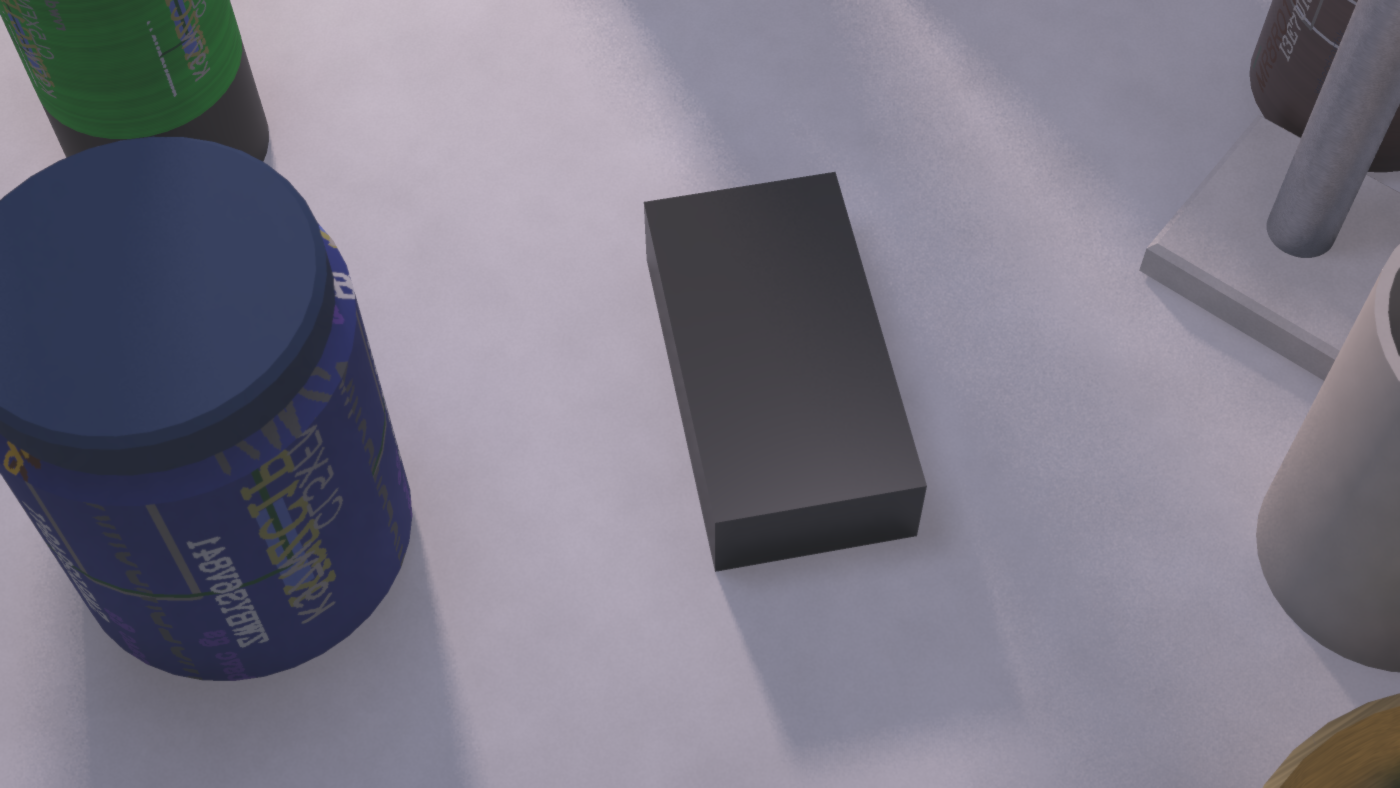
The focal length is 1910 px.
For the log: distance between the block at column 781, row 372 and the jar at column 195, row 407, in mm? 170 millimeters
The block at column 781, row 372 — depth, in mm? 509 millimeters
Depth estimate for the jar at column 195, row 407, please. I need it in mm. 396 millimeters
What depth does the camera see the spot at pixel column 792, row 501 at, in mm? 489 millimeters
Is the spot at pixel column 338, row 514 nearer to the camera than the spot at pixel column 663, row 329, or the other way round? the spot at pixel column 338, row 514
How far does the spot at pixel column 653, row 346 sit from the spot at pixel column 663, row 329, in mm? 6 millimeters
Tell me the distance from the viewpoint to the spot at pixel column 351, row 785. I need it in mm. 479 millimeters
